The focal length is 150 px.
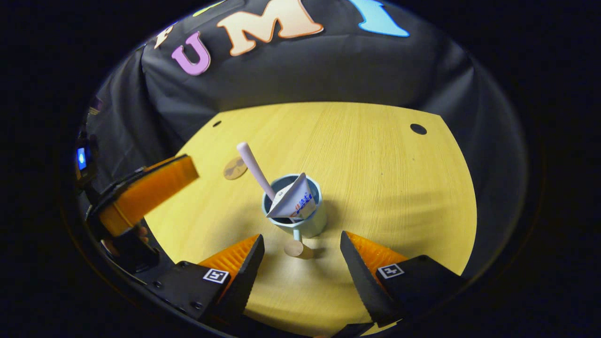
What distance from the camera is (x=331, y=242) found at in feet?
0.730

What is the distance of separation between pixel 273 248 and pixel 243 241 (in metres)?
0.142

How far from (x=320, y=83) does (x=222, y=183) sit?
50.3 cm

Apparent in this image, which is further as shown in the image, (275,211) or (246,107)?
(246,107)

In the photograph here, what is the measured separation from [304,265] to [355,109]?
0.521 m

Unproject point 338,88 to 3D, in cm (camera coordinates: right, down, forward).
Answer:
(13.6, -34.9, 45.3)

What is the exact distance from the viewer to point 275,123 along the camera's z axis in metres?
0.503

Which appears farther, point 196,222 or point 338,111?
point 338,111

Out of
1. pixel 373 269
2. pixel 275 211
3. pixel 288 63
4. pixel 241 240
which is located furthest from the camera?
pixel 288 63

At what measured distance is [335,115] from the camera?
453 mm

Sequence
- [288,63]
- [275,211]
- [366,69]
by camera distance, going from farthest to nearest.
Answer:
[288,63]
[366,69]
[275,211]

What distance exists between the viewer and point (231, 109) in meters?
0.676

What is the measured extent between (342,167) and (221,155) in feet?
1.309

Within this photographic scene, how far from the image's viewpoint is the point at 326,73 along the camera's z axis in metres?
0.413

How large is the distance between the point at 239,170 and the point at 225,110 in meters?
0.550

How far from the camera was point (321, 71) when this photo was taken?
1.341 ft

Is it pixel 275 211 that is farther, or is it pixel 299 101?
pixel 299 101

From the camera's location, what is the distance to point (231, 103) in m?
0.637

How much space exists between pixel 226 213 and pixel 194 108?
799 millimetres

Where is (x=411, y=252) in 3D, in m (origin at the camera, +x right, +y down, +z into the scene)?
(0.184, 0.151, 0.166)

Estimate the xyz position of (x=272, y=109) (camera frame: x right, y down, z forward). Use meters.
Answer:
(-0.124, -0.315, 0.594)

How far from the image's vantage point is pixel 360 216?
9.38 inches

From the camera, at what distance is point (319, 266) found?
7.86 inches
